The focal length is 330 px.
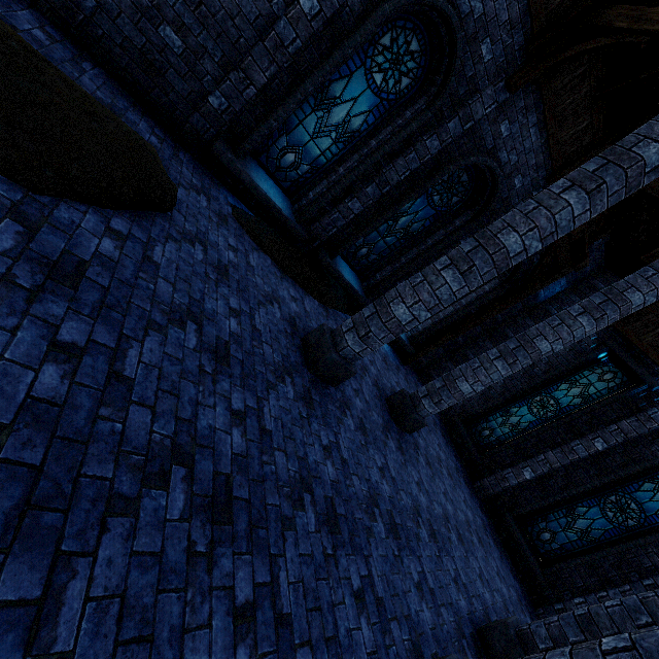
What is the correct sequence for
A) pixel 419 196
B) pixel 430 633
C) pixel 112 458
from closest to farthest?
pixel 112 458, pixel 430 633, pixel 419 196

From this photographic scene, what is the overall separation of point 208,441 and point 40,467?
1144 mm

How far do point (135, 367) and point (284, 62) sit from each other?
536cm

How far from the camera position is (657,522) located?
7.85 m

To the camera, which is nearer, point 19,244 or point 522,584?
point 19,244

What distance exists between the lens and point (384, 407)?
7.15m

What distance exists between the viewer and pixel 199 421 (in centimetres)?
277

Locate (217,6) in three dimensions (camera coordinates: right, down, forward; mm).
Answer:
(-1597, -4615, 4711)

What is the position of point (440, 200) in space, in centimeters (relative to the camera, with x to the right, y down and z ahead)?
(275, -320, 817)

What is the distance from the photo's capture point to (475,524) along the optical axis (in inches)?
313

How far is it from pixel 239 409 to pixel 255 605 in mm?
1541

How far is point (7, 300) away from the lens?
2055mm

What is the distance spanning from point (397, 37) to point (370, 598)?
8.18 meters

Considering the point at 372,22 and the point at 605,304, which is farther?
the point at 605,304

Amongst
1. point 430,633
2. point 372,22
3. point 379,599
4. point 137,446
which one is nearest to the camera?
point 137,446

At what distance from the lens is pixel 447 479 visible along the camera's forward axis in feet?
26.6

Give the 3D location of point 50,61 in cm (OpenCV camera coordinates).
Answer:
(-329, -317, 390)

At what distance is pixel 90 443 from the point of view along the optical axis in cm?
199

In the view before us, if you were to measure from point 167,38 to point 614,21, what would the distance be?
696 cm

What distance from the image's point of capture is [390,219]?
8.27m

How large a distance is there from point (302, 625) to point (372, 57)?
25.9 ft

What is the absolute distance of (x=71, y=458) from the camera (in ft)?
6.14

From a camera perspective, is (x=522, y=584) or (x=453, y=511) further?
(x=522, y=584)
